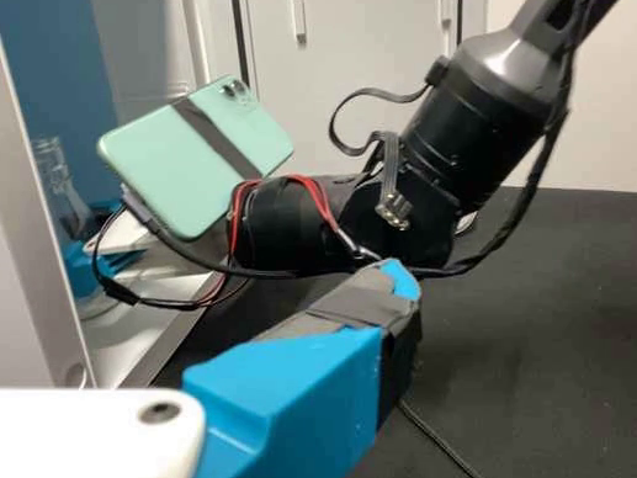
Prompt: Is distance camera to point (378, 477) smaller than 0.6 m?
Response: Yes.

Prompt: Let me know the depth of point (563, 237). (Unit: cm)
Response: That's 57 cm.

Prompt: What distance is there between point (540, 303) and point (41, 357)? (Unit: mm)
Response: Roughly 367 mm in a straight line.

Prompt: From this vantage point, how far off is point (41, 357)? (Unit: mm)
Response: Looks like 298 mm.

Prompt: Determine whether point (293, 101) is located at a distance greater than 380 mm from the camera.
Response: Yes.

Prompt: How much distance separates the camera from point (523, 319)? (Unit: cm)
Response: It's 44 cm away.

